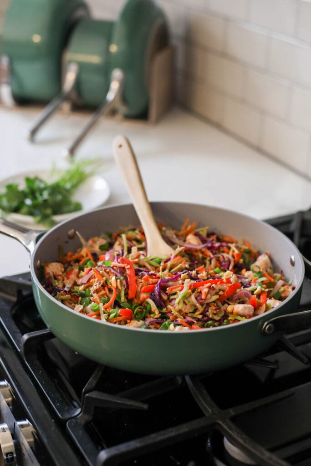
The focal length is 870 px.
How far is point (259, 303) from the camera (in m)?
0.863
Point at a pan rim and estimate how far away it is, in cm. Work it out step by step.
Pixel: (164, 331)
Opposite edges: (30, 266), (304, 271)
Span in pixels = √((304 - 30)² + (271 - 266)²) = 274 px
Real span ≈ 26.5 cm
Distance = focal length × real span / span in pixels = 870 × 26.5 / 274 = 84.1 cm
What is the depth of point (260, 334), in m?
0.809
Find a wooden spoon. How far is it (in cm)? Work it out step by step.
Pixel: (139, 197)
Opposite edges: (117, 136), (161, 255)
Span in pixels = √((161 - 117)² + (255 - 136)²) = 127 px
Real span ≈ 14.5 cm
Distance = focal length × real span / span in pixels = 870 × 14.5 / 127 = 99.3 cm
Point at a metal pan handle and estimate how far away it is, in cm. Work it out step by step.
Pixel: (102, 109)
Opposite edges: (68, 157), (123, 73)
Span in pixels = √((123 - 68)² + (157 - 73)²) = 100 px
Real span ≈ 17.0 cm
Distance = focal length × real span / span in pixels = 870 × 17.0 / 100 = 147.9 cm
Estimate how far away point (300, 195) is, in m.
1.271
